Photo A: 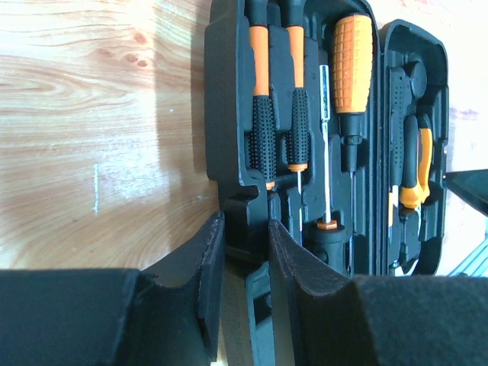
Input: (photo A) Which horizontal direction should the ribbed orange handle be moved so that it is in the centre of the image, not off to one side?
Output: left
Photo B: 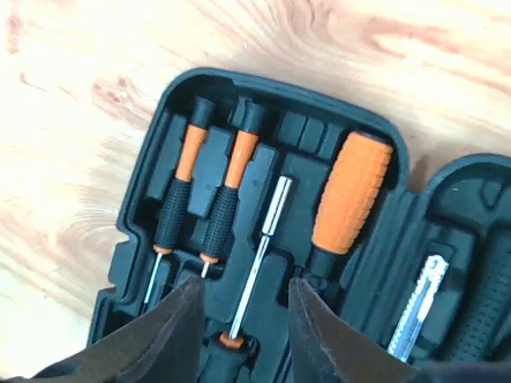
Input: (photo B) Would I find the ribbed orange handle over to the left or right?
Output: right
